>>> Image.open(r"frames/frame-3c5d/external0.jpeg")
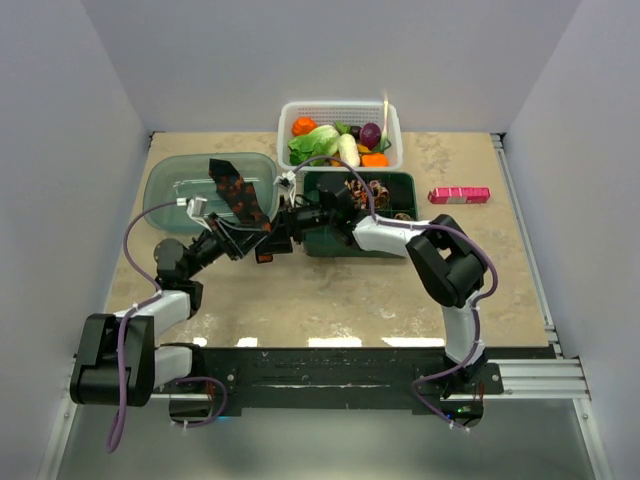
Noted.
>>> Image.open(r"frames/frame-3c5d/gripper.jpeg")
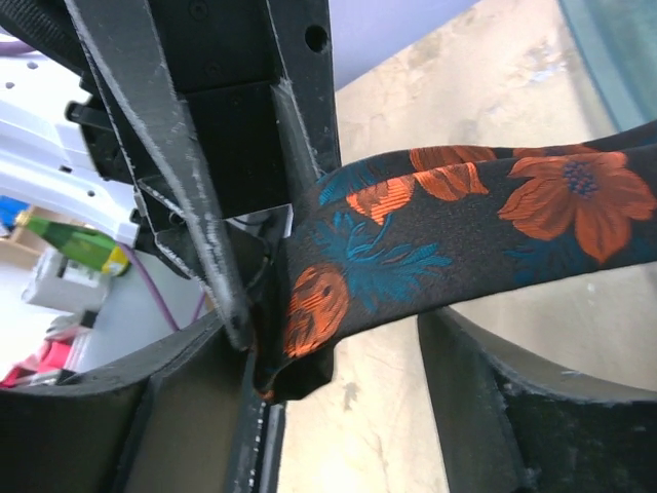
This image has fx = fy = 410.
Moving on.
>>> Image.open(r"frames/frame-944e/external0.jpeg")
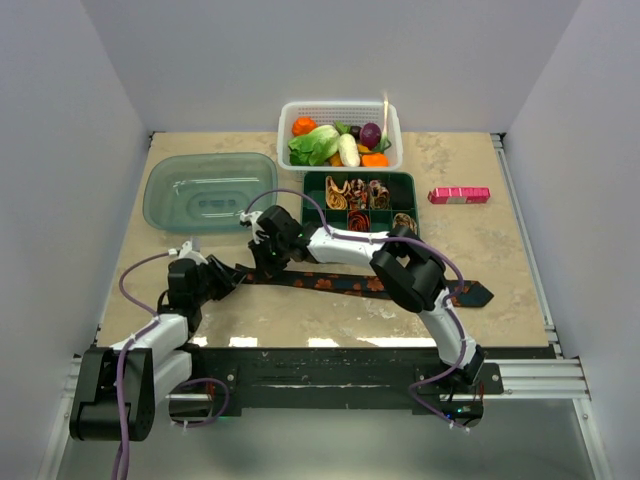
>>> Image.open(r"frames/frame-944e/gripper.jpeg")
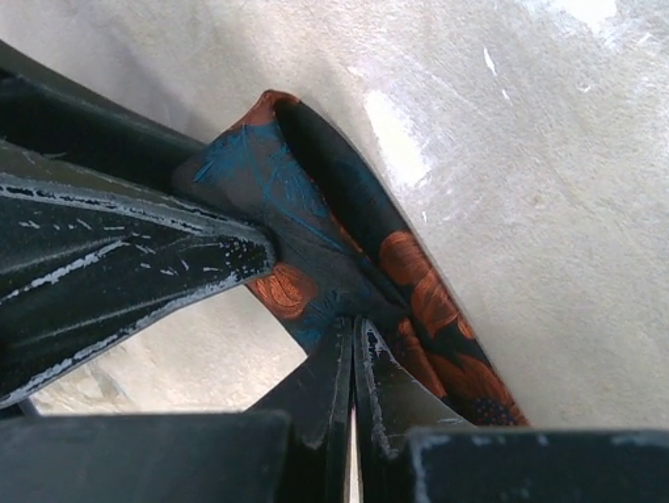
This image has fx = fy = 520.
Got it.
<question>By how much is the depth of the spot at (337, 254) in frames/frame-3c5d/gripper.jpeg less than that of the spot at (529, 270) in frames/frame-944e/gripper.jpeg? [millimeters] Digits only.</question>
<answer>49</answer>
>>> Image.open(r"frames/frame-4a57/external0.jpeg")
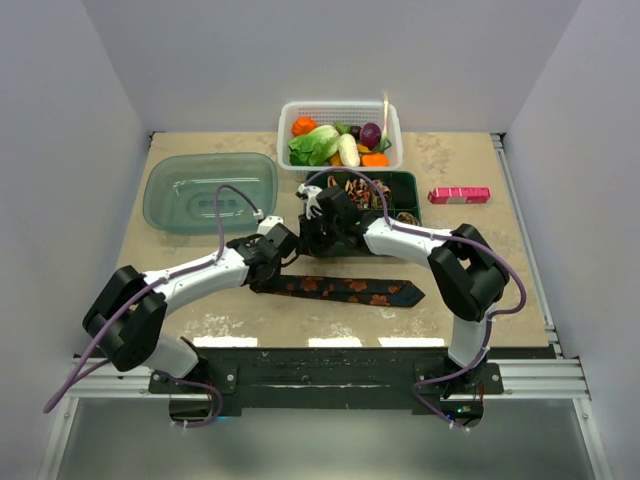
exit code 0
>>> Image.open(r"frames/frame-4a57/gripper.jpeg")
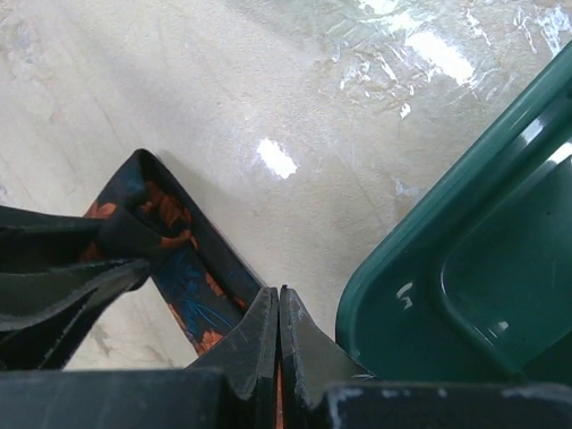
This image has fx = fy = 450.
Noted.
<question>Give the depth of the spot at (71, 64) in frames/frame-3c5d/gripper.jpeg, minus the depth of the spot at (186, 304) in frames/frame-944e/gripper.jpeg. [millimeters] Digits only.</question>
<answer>78</answer>
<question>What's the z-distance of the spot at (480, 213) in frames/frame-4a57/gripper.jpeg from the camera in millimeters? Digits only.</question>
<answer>174</answer>
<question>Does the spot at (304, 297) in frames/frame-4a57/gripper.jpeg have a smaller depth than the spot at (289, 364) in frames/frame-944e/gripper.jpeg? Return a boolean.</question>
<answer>false</answer>
